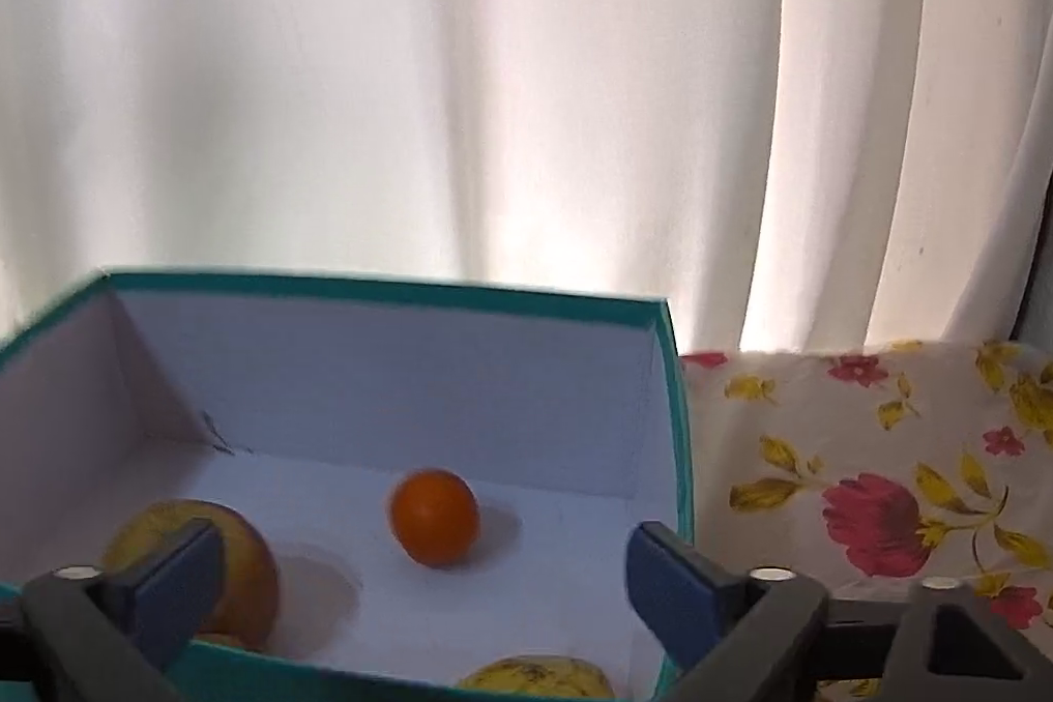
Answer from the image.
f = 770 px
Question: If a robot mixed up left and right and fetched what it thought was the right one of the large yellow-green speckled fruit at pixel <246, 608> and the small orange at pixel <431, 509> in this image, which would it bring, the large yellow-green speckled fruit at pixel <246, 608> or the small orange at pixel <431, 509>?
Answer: the large yellow-green speckled fruit

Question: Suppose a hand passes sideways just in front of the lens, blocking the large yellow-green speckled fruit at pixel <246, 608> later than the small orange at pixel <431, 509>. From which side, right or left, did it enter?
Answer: right

